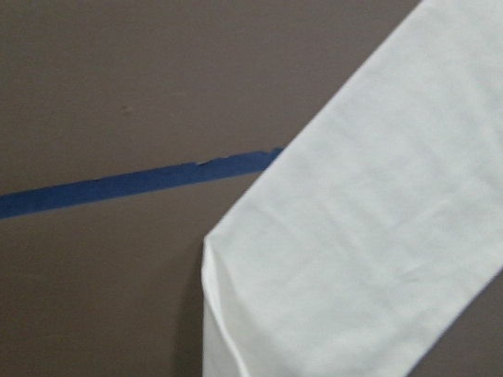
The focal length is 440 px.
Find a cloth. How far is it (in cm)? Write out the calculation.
Location: (411, 189)
Opposite edges: (288, 146), (465, 304)
Span in pixels = √((465 − 288)² + (304 − 146)²) = 237 px
True span ≈ 12.8 cm
Distance = focal length × true span / span in pixels = 440 × 12.8 / 237 = 23.8 cm
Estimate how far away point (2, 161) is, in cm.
18.4
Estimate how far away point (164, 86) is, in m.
0.198
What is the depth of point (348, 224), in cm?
21.9
